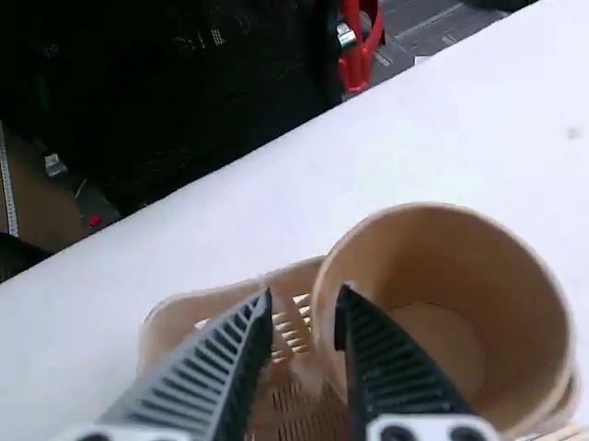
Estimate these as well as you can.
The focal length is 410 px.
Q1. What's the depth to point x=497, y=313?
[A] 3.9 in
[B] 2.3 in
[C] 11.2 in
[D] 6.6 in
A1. D

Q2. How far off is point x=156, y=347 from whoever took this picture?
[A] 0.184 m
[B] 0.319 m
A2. A

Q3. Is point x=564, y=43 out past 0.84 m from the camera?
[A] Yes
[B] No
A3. B

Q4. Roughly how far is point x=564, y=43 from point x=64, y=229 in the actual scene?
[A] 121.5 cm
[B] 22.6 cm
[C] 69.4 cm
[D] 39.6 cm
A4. A

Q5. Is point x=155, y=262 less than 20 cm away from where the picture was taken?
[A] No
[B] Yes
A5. A

